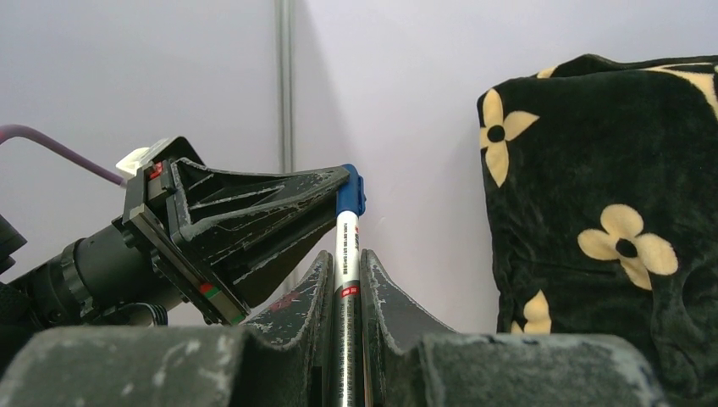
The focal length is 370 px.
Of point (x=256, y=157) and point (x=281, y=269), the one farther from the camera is point (x=256, y=157).
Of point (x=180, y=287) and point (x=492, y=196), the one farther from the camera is point (x=492, y=196).
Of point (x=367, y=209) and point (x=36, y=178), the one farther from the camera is point (x=367, y=209).
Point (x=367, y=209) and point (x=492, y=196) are 33.0 centimetres apart.
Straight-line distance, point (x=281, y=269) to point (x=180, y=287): 4.8 centimetres.
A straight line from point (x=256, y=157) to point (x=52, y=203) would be 40.5 centimetres long.
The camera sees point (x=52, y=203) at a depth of 51.4 centimetres.
